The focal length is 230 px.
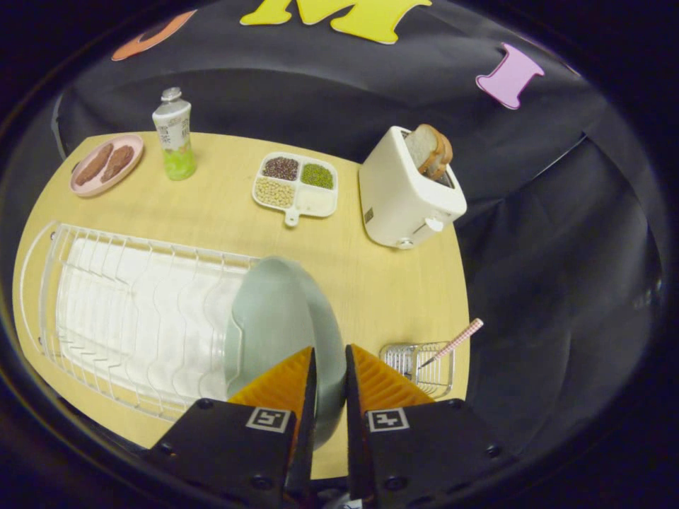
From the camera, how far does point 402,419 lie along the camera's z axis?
0.06 meters

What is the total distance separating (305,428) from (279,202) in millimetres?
401

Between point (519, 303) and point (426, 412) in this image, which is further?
point (519, 303)

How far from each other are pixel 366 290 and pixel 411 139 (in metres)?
0.33

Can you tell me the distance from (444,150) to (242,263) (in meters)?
0.37

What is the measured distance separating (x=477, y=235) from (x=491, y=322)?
0.41 metres

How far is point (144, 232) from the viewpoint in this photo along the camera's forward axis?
10.96 inches

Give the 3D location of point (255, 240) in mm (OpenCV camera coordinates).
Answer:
(-139, -27, 361)

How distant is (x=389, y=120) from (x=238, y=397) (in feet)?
2.10

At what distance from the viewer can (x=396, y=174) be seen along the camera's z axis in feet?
1.14

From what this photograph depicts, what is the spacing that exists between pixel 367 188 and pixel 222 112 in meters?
0.45

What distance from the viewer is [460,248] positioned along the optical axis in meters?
0.90

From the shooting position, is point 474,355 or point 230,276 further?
point 474,355

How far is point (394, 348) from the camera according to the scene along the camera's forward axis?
1.137 ft

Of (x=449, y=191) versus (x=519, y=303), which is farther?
(x=519, y=303)

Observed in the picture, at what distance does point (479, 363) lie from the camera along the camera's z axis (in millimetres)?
607

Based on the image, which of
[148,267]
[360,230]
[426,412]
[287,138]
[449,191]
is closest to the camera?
[426,412]

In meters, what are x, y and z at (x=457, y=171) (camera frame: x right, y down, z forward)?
(0.392, -0.317, 0.632)

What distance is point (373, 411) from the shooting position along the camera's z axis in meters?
0.06

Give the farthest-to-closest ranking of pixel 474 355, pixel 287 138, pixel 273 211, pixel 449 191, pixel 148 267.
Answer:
pixel 474 355, pixel 287 138, pixel 273 211, pixel 449 191, pixel 148 267

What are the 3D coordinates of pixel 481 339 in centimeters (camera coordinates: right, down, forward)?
(51.7, 34.8, 65.0)

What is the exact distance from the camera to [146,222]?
289mm

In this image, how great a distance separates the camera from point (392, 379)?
96 mm
